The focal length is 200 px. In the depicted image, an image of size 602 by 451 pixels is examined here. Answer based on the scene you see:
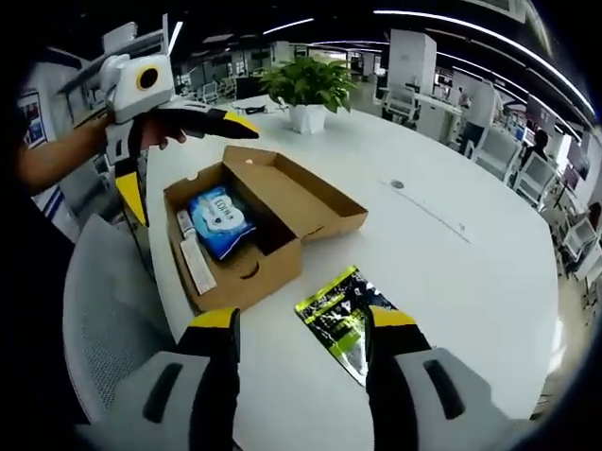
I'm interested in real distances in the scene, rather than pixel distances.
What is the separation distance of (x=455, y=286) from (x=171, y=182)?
802 millimetres

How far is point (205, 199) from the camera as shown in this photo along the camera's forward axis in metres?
0.411

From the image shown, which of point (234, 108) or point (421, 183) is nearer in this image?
point (421, 183)

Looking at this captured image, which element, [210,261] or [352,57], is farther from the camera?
[352,57]

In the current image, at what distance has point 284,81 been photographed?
589 mm

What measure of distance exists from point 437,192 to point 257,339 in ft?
1.833

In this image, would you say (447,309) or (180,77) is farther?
(180,77)

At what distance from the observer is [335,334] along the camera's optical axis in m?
0.243

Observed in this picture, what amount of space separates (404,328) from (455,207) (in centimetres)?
51.8

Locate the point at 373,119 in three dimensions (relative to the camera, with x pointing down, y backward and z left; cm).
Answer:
(-57.2, -91.8, -39.4)

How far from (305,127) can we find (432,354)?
0.803m

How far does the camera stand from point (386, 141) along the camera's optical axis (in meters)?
0.701

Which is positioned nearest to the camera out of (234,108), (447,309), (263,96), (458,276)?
(447,309)

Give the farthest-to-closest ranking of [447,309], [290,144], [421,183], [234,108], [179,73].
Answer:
[179,73] > [234,108] > [290,144] > [421,183] > [447,309]

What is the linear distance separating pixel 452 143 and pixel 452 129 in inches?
9.69

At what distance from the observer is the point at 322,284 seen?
0.304m

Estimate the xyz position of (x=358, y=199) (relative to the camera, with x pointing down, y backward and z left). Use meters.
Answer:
(-0.061, -0.447, -0.134)

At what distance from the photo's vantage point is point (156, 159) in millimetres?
718

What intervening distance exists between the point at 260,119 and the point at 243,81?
2.198 meters

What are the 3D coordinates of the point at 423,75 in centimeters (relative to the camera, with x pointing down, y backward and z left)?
(-377.9, -320.7, -310.1)

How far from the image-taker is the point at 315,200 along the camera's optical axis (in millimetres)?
404

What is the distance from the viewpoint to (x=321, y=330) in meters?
0.249

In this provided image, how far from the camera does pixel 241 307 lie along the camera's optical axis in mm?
259
